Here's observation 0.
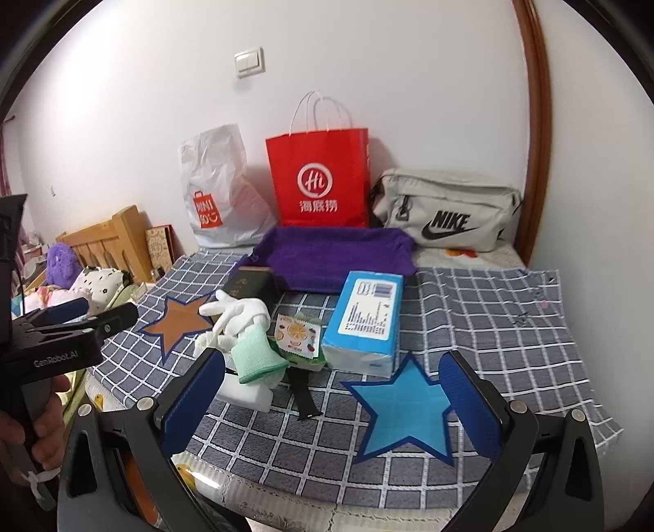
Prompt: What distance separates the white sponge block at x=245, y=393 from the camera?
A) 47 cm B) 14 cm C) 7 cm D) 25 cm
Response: D)

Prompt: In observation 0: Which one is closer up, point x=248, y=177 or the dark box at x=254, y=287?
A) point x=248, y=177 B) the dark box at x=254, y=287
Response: B)

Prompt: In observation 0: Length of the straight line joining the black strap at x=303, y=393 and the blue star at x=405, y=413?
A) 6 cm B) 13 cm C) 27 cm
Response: B)

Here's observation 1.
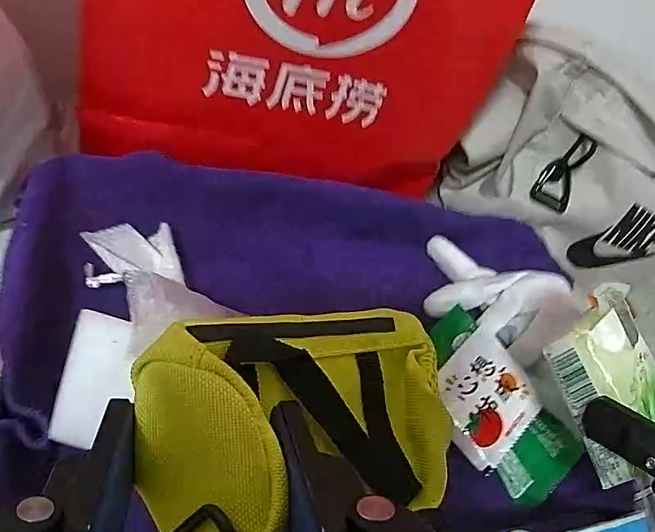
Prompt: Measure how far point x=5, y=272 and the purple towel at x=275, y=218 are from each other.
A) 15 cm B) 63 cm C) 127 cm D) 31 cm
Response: A)

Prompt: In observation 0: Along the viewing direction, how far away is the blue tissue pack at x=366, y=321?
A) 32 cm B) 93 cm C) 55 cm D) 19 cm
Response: A)

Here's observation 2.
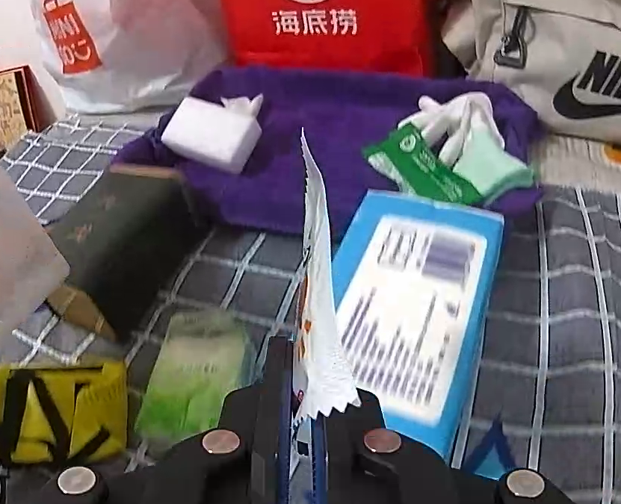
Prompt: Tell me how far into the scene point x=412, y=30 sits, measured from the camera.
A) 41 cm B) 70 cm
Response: A)

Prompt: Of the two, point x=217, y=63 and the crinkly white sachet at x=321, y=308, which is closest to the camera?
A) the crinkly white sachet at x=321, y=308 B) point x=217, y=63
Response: A)

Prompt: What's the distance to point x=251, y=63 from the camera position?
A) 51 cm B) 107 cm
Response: A)

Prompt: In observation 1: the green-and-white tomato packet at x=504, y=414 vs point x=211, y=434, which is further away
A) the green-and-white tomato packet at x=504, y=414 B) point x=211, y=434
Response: A)

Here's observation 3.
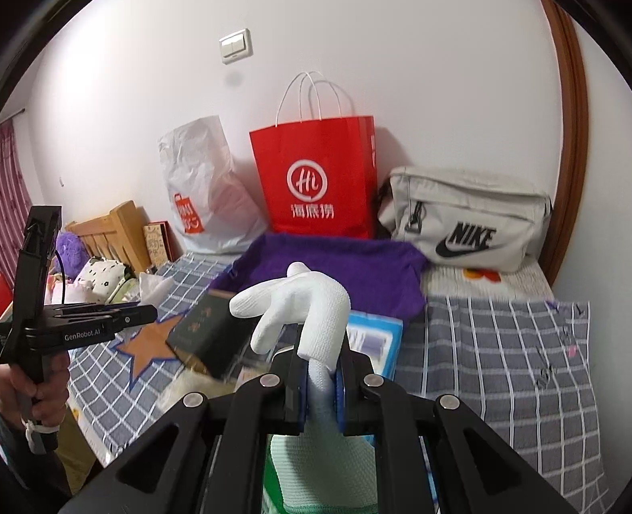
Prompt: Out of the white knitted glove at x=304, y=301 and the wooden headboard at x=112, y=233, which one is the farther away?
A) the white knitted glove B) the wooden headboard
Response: B)

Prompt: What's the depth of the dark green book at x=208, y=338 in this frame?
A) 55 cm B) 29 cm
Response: B)

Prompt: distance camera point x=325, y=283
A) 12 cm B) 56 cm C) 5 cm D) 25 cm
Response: A)

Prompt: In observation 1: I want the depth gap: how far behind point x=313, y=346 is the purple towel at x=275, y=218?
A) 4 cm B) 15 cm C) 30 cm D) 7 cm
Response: B)

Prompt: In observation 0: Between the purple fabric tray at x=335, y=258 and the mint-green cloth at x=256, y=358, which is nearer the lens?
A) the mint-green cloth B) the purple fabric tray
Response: A)

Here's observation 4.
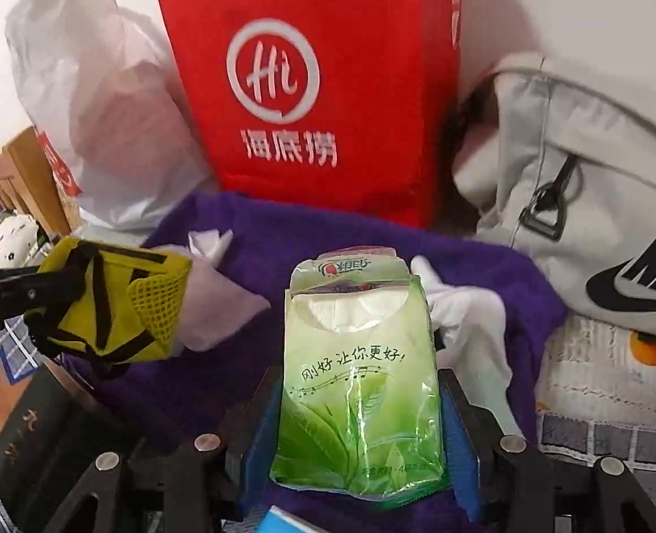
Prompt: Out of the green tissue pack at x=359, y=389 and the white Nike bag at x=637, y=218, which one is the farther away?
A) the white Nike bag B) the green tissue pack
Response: A)

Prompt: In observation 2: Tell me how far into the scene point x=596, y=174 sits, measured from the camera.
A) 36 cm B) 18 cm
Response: A)

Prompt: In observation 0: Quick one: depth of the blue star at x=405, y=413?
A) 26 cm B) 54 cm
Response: A)

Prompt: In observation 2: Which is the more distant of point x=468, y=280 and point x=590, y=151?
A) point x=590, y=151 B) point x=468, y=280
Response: A)

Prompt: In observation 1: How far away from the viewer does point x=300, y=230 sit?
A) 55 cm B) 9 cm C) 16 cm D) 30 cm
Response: D)

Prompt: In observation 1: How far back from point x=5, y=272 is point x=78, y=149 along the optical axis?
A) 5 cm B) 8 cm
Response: B)

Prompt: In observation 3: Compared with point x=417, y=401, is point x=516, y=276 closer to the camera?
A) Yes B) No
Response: B)

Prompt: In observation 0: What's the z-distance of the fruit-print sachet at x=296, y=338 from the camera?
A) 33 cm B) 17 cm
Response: A)

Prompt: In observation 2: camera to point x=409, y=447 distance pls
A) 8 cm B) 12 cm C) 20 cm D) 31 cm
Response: A)

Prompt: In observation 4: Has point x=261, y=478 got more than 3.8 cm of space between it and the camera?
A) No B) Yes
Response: B)

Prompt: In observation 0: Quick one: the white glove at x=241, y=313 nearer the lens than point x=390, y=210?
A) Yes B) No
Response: A)

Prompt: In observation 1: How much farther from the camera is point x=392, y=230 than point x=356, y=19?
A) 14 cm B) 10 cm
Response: B)

